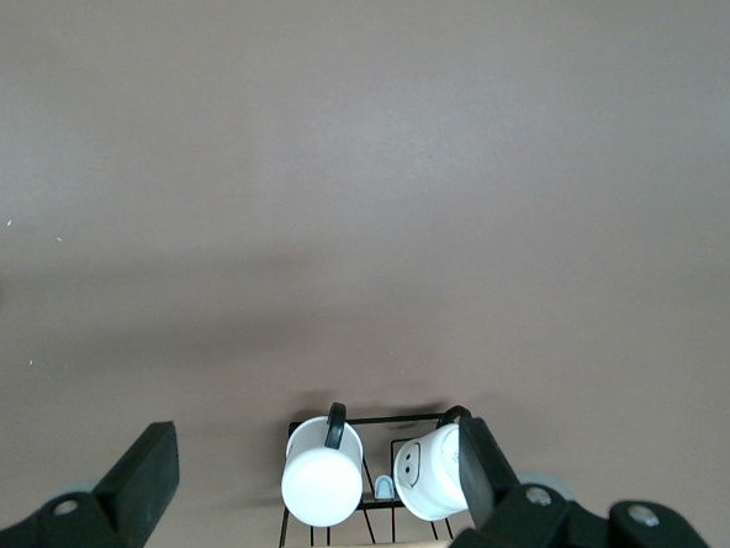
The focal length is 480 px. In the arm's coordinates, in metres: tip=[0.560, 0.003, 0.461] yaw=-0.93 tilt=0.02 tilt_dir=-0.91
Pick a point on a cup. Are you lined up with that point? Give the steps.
Cup: pixel (321, 479)
Going straight down, the gripper lands at: (333, 258)
Offset right in the image ≈ -0.015 m
Offset up in the image ≈ -0.216 m
Image right, in the arm's axes = (cos(yaw), sin(yaw)) = (cos(-0.93), sin(-0.93)) = (0.598, -0.802)
Image up, in the arm's axes = (-sin(yaw), cos(yaw)) = (0.802, 0.598)
Move = offset right * image right + offset up * image up = -0.015 * (0.598, -0.802) + (-0.216) * (0.802, 0.598) = (-0.182, -0.117) m
New position = tip + move = (0.560, 0.003) + (-0.182, -0.117) = (0.378, -0.114) m
Distance to move = sqrt((-0.182)^2 + (-0.117)^2) = 0.216 m
Lined up (within 0.02 m)? 0.216 >= 0.02, so no
